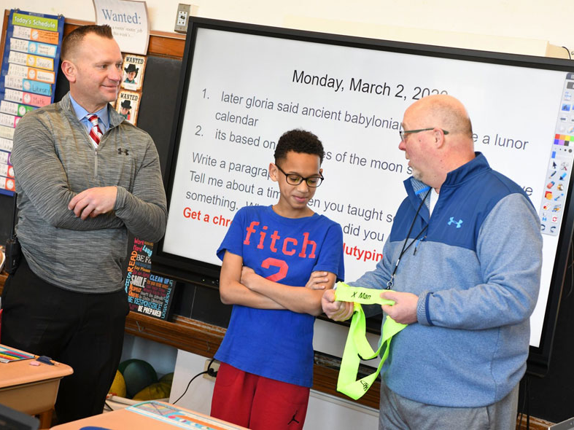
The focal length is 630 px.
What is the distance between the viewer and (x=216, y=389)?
2237 millimetres

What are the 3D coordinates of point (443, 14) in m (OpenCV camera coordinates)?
(0.79, -1.01, 3.15)

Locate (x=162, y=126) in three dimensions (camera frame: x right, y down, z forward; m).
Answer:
(-0.75, -0.53, 3.79)

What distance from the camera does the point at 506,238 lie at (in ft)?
5.39

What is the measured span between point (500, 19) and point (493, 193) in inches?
65.7

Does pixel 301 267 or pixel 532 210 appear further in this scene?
pixel 301 267

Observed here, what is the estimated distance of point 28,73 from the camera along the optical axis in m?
4.13

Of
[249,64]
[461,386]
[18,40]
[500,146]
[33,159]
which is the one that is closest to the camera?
[461,386]

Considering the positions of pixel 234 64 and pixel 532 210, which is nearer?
pixel 532 210

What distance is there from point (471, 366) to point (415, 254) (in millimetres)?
353

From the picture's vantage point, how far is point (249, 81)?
3.31 m

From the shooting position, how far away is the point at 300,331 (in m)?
2.22

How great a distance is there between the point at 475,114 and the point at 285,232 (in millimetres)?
1182

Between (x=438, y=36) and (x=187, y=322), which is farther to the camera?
(x=187, y=322)

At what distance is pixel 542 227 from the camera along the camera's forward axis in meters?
2.69

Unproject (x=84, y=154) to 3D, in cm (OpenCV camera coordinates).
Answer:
(-74, -22, 230)

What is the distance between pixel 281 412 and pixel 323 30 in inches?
79.6

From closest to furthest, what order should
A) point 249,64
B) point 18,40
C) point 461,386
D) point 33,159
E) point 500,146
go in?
point 461,386
point 33,159
point 500,146
point 249,64
point 18,40

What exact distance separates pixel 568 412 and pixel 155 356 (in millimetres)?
2355

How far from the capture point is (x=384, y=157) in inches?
120

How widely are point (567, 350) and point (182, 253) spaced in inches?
78.1

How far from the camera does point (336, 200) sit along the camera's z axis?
3111 mm

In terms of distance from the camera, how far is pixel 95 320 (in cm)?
231
